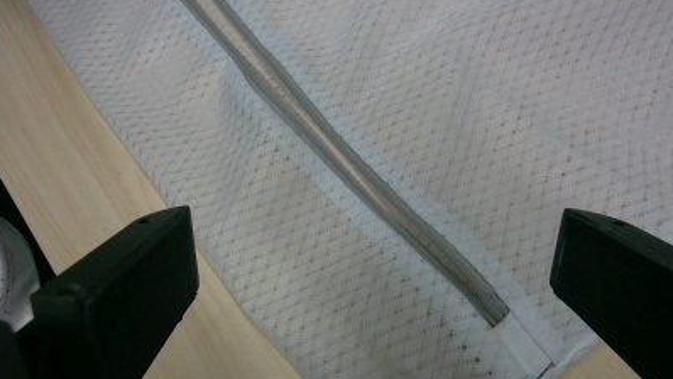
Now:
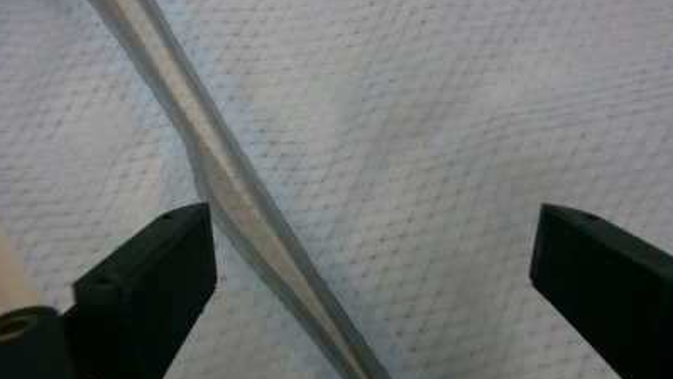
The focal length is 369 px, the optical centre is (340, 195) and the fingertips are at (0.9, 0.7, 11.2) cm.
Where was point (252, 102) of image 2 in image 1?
[279, 29]
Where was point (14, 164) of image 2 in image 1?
[118, 91]
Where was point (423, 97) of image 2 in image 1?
[399, 4]
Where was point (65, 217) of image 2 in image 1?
[155, 118]
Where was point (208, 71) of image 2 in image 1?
[246, 12]
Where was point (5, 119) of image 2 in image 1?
[110, 64]
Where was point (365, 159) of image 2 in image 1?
[362, 50]
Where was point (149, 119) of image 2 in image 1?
[208, 49]
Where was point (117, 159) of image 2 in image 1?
[188, 78]
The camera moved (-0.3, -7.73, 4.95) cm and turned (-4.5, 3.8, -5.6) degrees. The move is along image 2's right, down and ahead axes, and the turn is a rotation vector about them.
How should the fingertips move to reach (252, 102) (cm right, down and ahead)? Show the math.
In image 1: (279, 29)
Lens distortion: small
Corrected for the turn = (279, 29) rotated by (4.5, -3.8, 5.6) degrees = (269, -16)
Parallax in y = -16 − 102 = -118 px
Pixels from centre = -16 − 195 = -211 px
Depth = (focal length × move down − pixels from centre × move ahead) ÷ parallax = (369 × (-7.73) − (-211) × 4.95) ÷ (-118) = (-2852.37 − (-1044.45)) ÷ (-118) = -1807.92 ÷ (-118) = 15.3 cm
Right of the camera = (x − centre x) × depth ÷ focal length = (252 − 340) × 15.3 ÷ 369 = -3.6 cm
Down from the camera = (y − centre y) × depth ÷ focal length = (102 − 195) × 15.3 ÷ 369 = -3.9 cm
Offset = (right, down, depth) − fingertips = (-3.6, -3.9, 15.3) − (0.9, 0.7, 11.2) = (-4.5, -4.6, 4.1) cm
Between the fingers? no
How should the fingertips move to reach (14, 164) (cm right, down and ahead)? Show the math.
In image 1: (118, 91)
Lens distortion: small
Corrected for the turn = (118, 91) rotated by (4.5, -3.8, 5.6) degrees = (90, 29)
Parallax in y = 29 − 164 = -135 px
Pixels from centre = 29 − 195 = -166 px
Depth = (focal length × move down − pixels from centre × move ahead) ÷ parallax = (369 × (-7.73) − (-166) × 4.95) ÷ (-135) = (-2852.37 − (-821.7)) ÷ (-135) = -2030.67 ÷ (-135) = 15.0 cm
Right of the camera ≈ -13.4 cm
Down from the camera ≈ -1.3 cm
Offset = (right, down, depth) − fingertips = (-13.4, -1.3, 15.0) − (0.9, 0.7, 11.2) = (-14.3, -2.0, 3.8) cm
Between the fingers? no
